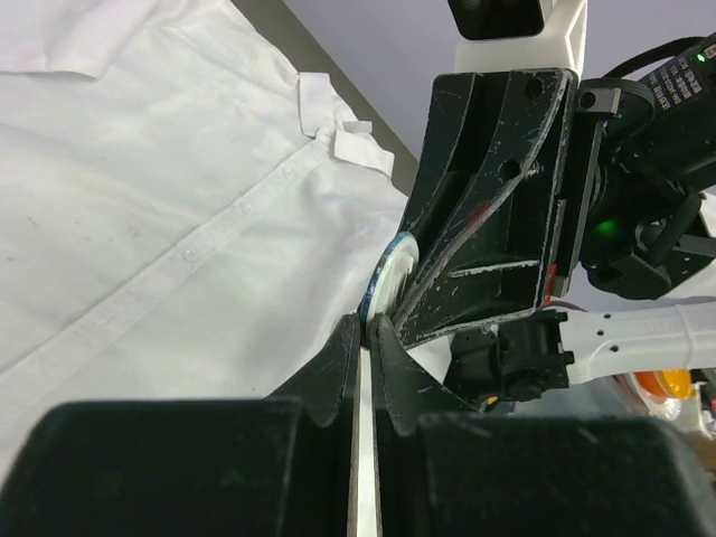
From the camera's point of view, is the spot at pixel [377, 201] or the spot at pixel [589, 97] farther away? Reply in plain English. the spot at pixel [377, 201]
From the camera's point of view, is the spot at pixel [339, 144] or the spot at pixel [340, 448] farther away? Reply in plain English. the spot at pixel [339, 144]
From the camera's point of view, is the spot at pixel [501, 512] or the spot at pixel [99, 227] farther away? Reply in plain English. the spot at pixel [99, 227]
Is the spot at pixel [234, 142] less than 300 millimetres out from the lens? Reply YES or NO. NO
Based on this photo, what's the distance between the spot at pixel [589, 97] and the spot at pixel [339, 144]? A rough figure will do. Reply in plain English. Estimated: 417 millimetres.
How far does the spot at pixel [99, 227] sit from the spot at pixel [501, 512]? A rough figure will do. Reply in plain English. I get 397 millimetres.
